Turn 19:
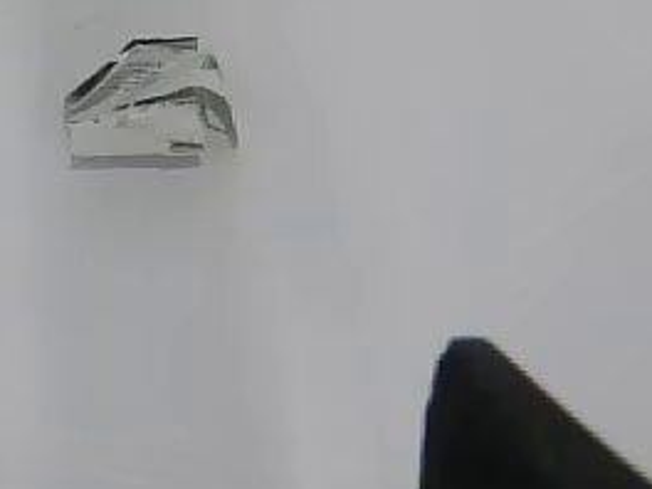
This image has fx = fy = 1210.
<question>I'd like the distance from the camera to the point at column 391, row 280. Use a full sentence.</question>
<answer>Seen from the camera, the point at column 391, row 280 lies at a depth of 40.3 centimetres.</answer>
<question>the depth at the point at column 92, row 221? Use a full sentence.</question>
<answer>Measured from the camera, the point at column 92, row 221 is 40.2 centimetres away.</answer>
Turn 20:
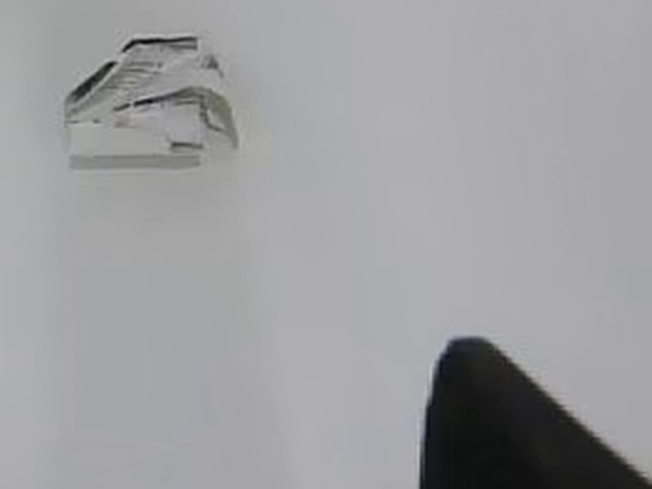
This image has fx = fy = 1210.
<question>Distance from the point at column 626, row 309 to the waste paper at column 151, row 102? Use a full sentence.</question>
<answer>The distance from the waste paper at column 151, row 102 to the point at column 626, row 309 is 17.5 centimetres.</answer>
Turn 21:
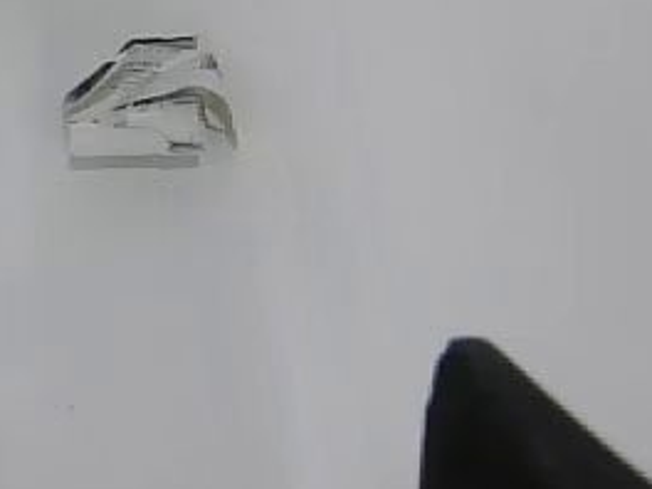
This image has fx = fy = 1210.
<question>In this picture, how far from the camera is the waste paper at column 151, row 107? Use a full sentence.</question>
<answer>The camera sees the waste paper at column 151, row 107 at a depth of 42.6 centimetres.</answer>
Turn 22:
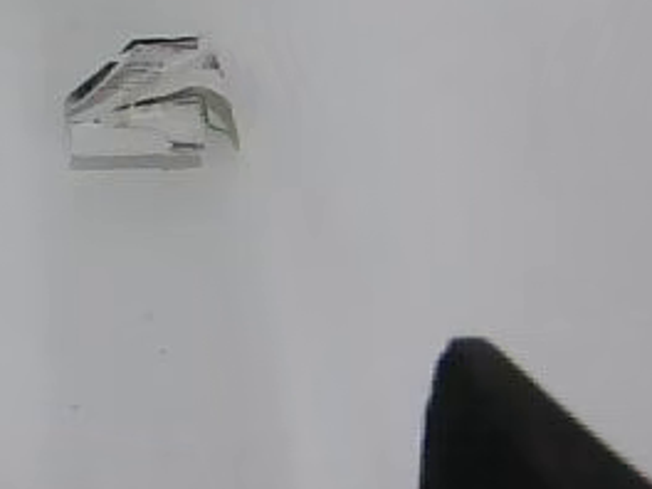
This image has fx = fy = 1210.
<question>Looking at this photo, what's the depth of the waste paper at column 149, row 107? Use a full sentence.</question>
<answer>In this image, the depth of the waste paper at column 149, row 107 is roughly 41.9 centimetres.</answer>
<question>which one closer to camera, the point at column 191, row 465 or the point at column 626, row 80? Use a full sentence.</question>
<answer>Out of the point at column 191, row 465 and the point at column 626, row 80, closest to the camera is the point at column 191, row 465.</answer>
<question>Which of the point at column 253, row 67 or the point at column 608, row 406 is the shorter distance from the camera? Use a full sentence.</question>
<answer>Depth-wise, of the point at column 253, row 67 and the point at column 608, row 406, the nearer is the point at column 608, row 406.</answer>
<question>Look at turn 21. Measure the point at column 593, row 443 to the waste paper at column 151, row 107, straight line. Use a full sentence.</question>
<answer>A string stretched from the point at column 593, row 443 to the waste paper at column 151, row 107 would measure 34.1 centimetres.</answer>
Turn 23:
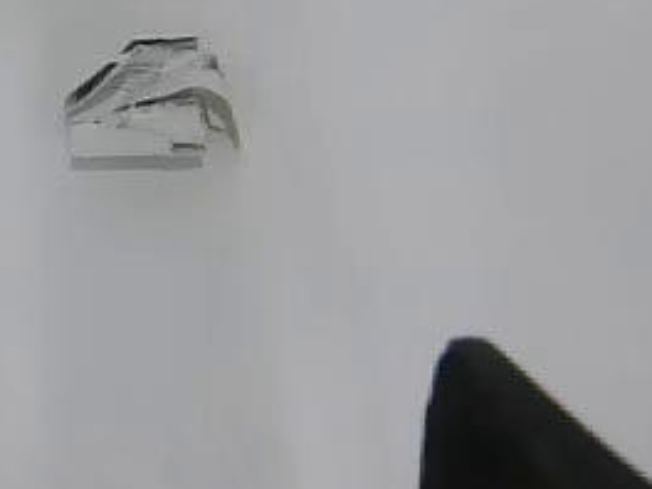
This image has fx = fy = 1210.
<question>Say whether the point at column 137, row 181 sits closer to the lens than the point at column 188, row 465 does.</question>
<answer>No</answer>
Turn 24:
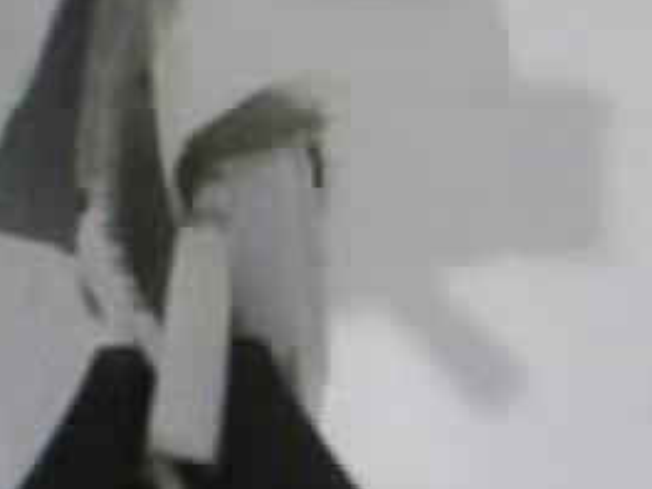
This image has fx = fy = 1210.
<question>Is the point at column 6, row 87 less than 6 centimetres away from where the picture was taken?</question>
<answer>No</answer>
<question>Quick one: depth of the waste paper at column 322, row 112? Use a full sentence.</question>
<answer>In camera coordinates, the waste paper at column 322, row 112 has a depth of 13.4 centimetres.</answer>
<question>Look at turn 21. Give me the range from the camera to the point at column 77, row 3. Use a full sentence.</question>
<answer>The depth of the point at column 77, row 3 is 45.8 centimetres.</answer>
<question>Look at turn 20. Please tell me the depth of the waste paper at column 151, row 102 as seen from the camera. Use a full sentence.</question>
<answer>As far as I can tell, the waste paper at column 151, row 102 is 42.8 centimetres from the camera.</answer>
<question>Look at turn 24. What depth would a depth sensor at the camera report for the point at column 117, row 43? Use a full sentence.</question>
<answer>The camera sees the point at column 117, row 43 at a depth of 12.6 centimetres.</answer>
